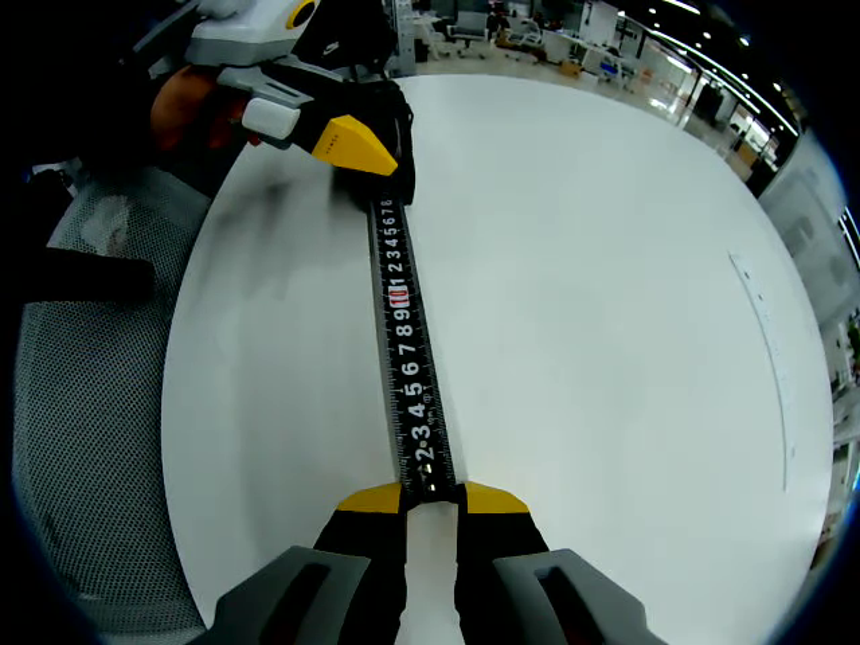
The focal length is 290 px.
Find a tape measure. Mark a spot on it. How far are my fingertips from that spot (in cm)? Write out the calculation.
Where the fingertips would meet: at (441, 472), depth ≈ 12.5 cm
Tape measure: at (417, 417), depth ≈ 11.8 cm
Ahead = object depth − fingertip depth = 11.8 − 12.5 = -0.7 cm
Right of the fingertips ≈ -1.1 cm
Down from the fingertips ≈ -3.0 cm
Straight-line distance = √(ahead² + right² + down²) = √((-0.7)² + (-1.1)² + (-3.0)²) = 3.3 cm
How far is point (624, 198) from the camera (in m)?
0.195
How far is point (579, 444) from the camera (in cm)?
13.1
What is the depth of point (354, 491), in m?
0.126
